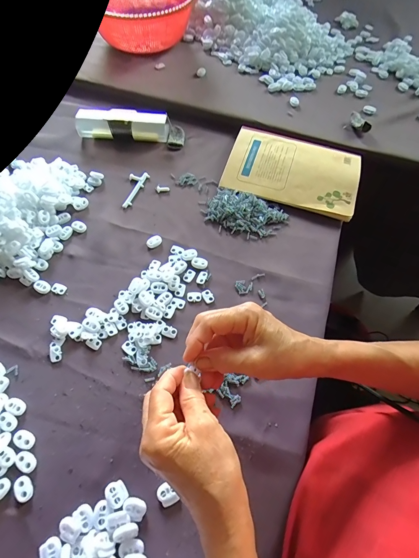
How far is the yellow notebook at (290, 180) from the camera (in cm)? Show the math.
Edges: (229, 154), (358, 191)
Actual span ≈ 21.4 cm
Apparent span = √((358 - 229)² + (191 - 154)²) = 134 px
Focal length ≈ 310 px
Depth = focal length · actual span / apparent span = 310 · 21.4 / 134 = 49.5 cm
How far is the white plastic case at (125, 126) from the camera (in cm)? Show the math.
Edges: (75, 120), (184, 133)
Actual span ≈ 19.0 cm
Apparent span = √((184 - 75)² + (133 - 120)²) = 110 px
Depth = focal length · actual span / apparent span = 310 · 19.0 / 110 = 53.5 cm
